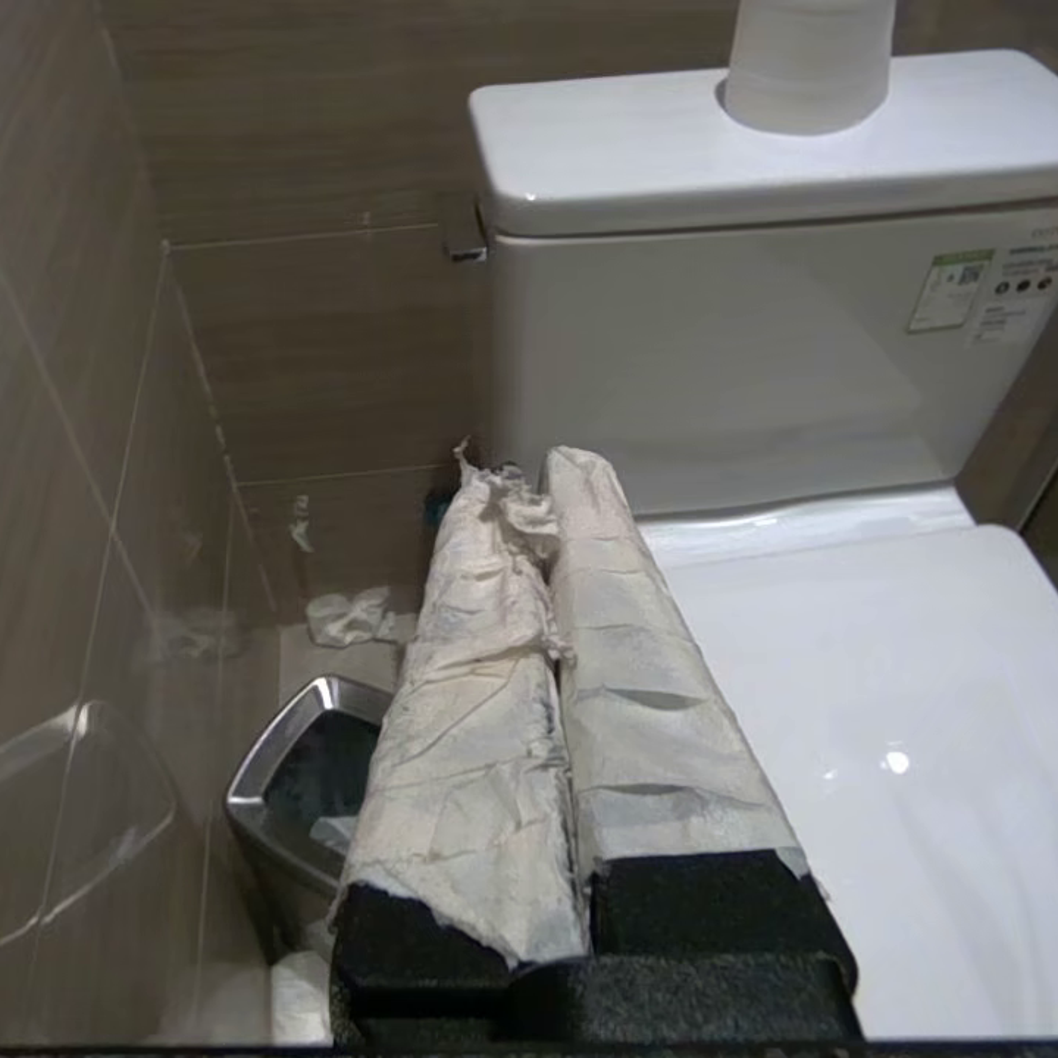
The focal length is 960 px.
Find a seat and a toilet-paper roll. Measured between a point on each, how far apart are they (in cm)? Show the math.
Seat: pixel (1008, 864), depth ≈ 59.2 cm
Toilet-paper roll: pixel (807, 83), depth ≈ 62.4 cm
Difference in the image plane ≈ 51.8 cm
Depth difference = 62.4 − 59.2 = 3.2 cm
Total distance = √(difference in the image plane² + depth difference²) = √(51.8² + 3.2²) = 51.9 cm
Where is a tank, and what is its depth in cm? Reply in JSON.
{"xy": [773, 296], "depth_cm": 65.5}
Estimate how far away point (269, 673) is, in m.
1.21
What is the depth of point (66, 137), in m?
0.62
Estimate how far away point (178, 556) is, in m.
0.82
